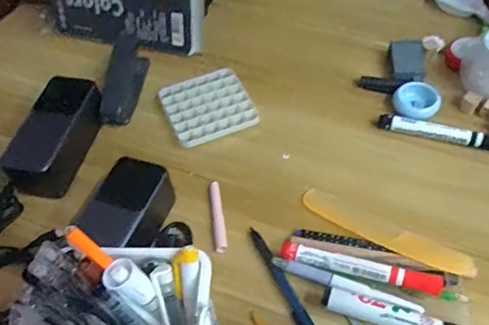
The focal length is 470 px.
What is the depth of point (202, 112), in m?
0.55
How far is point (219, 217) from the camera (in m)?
0.46
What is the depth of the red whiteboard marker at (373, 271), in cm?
41.4
